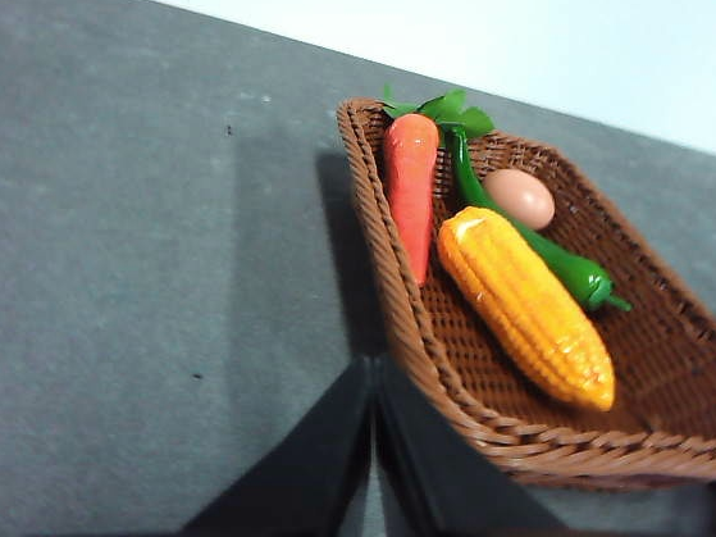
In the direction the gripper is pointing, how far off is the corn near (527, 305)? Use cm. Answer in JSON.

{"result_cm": 15.8}

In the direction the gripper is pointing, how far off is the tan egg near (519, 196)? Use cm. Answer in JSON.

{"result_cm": 29.8}

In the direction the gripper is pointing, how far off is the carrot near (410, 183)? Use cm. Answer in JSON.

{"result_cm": 24.8}

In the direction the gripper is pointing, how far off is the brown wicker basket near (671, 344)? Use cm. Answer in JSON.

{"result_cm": 17.7}

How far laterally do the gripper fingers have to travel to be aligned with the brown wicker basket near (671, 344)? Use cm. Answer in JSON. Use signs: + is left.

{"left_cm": -16.5}

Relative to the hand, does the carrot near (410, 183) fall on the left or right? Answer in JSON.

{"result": "right"}

